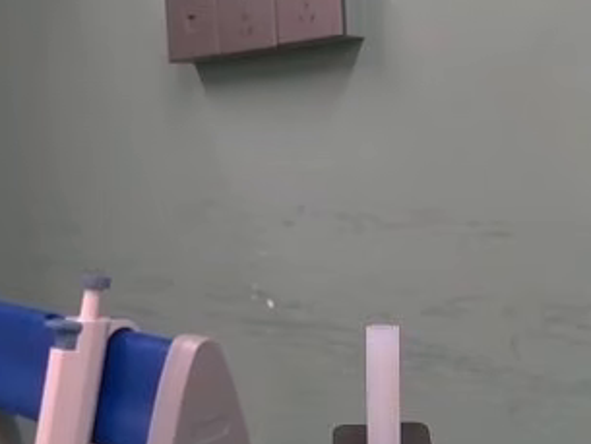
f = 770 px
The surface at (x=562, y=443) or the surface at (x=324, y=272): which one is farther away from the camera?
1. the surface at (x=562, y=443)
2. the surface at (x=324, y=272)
2
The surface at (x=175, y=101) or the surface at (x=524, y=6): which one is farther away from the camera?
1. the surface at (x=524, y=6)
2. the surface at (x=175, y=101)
2
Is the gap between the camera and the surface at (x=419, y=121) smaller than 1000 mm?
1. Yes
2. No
1
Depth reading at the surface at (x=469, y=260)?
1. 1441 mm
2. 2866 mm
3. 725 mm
3
